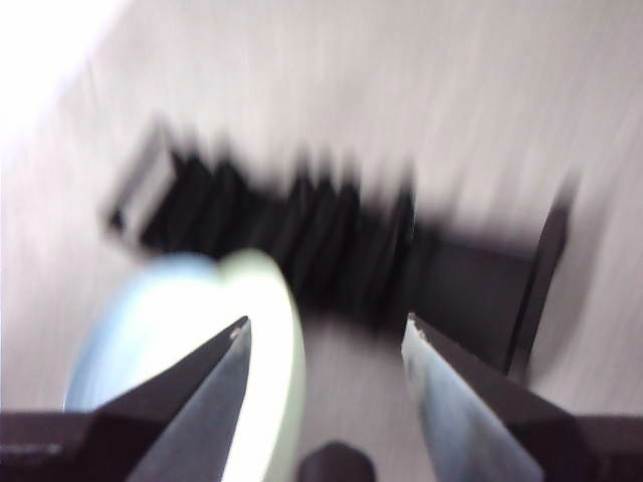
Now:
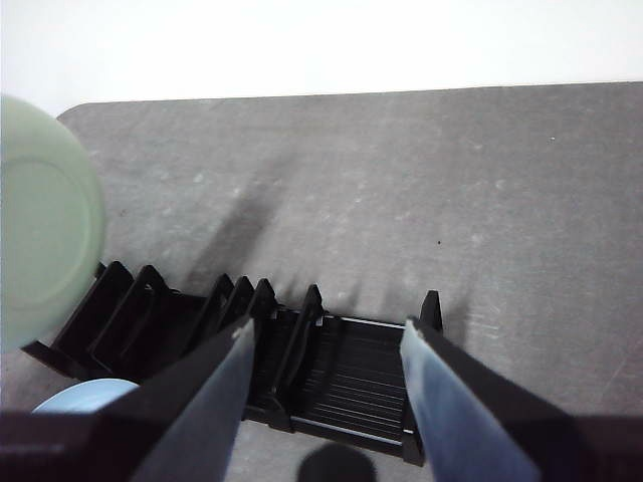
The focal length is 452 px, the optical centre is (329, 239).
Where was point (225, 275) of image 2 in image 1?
[305, 171]
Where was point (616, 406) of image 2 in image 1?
out of view
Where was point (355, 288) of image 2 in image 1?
[457, 193]
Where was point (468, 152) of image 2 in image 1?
[621, 19]
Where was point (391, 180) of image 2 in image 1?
[512, 58]
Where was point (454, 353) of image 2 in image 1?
on the gripper
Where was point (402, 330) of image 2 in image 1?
[514, 245]
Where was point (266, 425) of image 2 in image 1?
[350, 334]
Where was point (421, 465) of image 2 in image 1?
hidden
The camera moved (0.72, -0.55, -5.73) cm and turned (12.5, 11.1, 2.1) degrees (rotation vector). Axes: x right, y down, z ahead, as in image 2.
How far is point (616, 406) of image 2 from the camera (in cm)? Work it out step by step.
Same point in image 1: out of view, so can't triangulate
Depth ≈ 35.9 cm
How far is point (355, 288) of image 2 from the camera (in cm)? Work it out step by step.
Same point in image 1: (457, 193)
Lens distortion: small
With the camera's turn undone = (457, 193) rotated by (-12.5, -11.1, -2.1) degrees = (366, 289)
Disparity in x = 366 - 355 = 11 px
Pixels from centre = 366 - 329 = 37 px
Depth = (focal length * move right - pixels from centre * move ahead) / disparity = (452 * 0.72 - 37 * (-5.73)) / 11 = (325.44 - (-212.01)) / 11 = 537.45 / 11 = 48.9 cm
